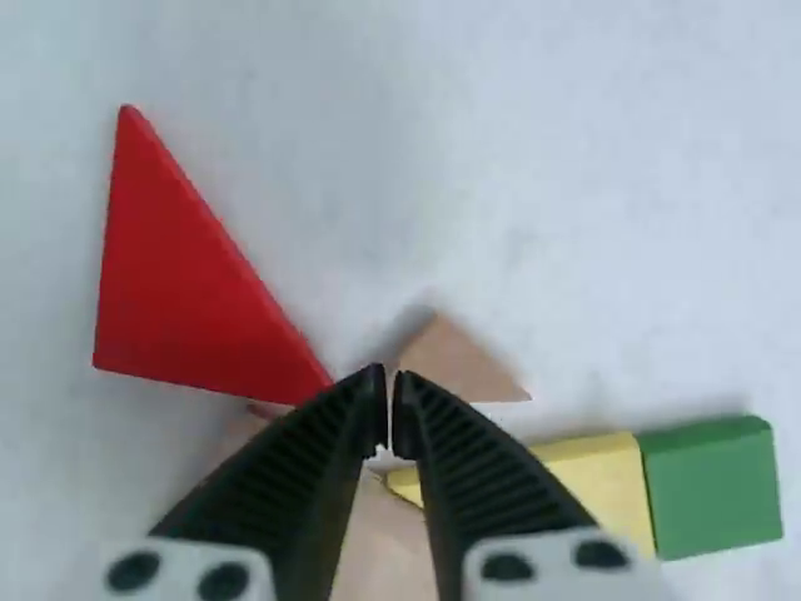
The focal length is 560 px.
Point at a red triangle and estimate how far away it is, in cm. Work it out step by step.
Pixel: (177, 282)
Edges: (95, 340), (233, 240)
Apparent size = sqrt((233 - 95)**2 + (340 - 240)**2) = 170 px
Actual size ~ 4.6 cm
Depth = focal length * actual size / apparent size = 560 * 4.6 / 170 = 15.2 cm
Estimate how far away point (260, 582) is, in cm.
7.1
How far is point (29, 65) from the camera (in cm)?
13.9
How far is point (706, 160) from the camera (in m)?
0.148
